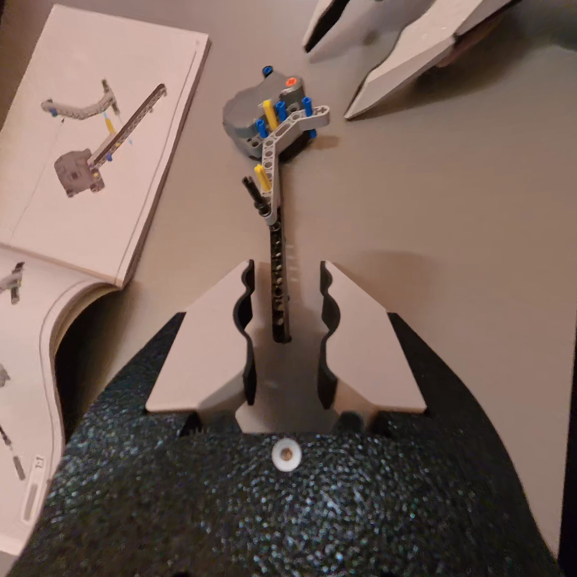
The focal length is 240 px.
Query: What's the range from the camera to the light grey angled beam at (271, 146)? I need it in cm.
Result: Roughly 14.4 cm
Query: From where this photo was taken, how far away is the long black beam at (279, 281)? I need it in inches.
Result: Roughly 5.3 in
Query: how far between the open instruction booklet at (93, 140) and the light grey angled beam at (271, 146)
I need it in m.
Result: Roughly 0.138 m
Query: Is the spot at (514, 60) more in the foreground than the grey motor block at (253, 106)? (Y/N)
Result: N
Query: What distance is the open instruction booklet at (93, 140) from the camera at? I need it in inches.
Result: Roughly 7.0 in
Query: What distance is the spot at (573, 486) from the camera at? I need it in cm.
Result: Roughly 14.9 cm
